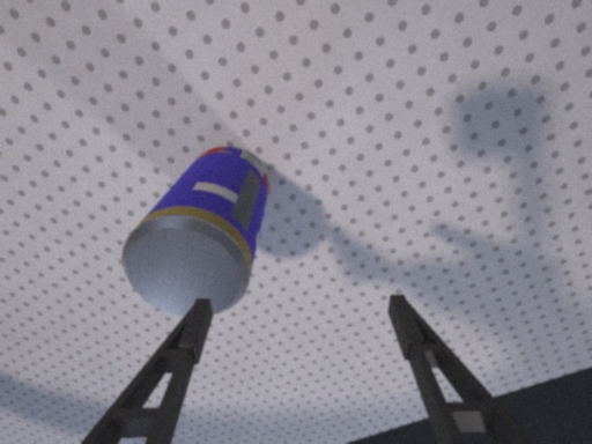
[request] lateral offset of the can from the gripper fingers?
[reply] left 4.7 cm
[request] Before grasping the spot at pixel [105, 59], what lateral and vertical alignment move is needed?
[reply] left 13.5 cm / up 8.8 cm
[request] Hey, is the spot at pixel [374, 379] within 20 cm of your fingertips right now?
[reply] no
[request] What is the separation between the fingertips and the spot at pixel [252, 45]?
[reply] 18.0 cm
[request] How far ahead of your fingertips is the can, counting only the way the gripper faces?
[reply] 2.9 cm
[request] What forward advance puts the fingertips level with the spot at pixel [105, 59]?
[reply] 15.1 cm
